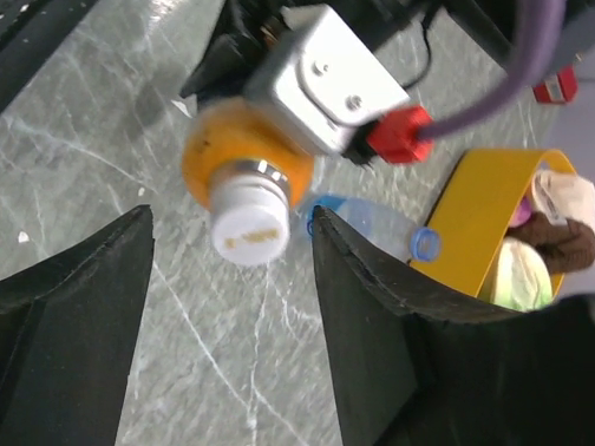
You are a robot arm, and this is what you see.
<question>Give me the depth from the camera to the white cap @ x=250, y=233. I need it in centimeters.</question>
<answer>Close to 17.6 cm.</answer>
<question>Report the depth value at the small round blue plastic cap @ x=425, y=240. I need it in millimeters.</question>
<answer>427 mm or so.</answer>
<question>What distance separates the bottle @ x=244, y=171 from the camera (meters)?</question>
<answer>Maybe 0.188 m.</answer>
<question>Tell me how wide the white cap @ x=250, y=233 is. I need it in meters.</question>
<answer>Best guess: 0.029 m.</answer>
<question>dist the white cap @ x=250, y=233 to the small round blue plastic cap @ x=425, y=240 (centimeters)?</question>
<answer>They're about 30.3 cm apart.</answer>
